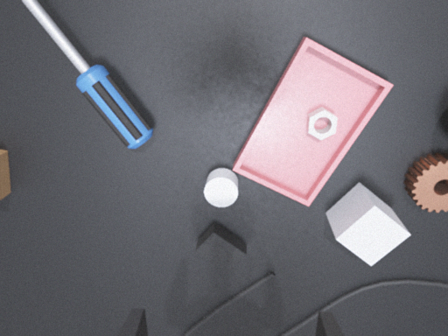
Relative to the gripper, pixel column 379, row 236 is on the right.
Using the gripper's own axes, the move from the fingertips to the screwdriver @ column 99, row 87 is 91mm left, 55mm up and 146mm forward.
The alignment correction needed for the tray @ column 284, row 122 in the end effector's frame is 39mm right and 28mm up.
